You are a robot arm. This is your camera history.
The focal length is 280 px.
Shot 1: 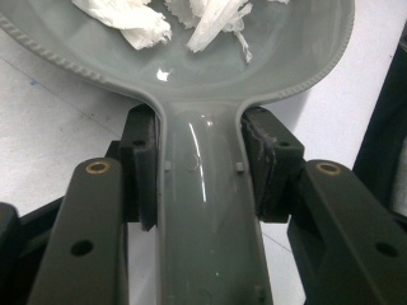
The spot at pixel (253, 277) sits 75 millimeters from the camera.
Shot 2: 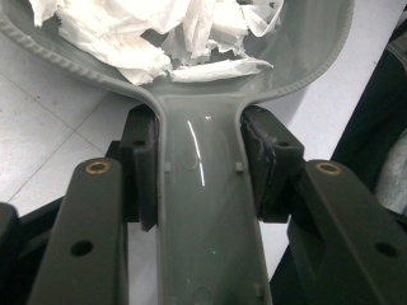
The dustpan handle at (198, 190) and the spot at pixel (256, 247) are 23 millimeters apart.
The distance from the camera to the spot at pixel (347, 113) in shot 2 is 164 millimeters.
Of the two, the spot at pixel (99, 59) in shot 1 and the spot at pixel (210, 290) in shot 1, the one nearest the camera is the spot at pixel (210, 290) in shot 1.
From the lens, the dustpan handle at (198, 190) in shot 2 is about 84 millimeters away.
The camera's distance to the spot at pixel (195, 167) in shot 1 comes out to 89 millimeters.
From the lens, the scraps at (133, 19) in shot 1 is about 120 millimeters away.
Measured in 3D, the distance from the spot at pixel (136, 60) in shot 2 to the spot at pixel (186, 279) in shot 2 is 80 millimeters.
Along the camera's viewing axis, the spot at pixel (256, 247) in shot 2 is 77 millimeters out.
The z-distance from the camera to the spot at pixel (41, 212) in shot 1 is 66 millimeters.
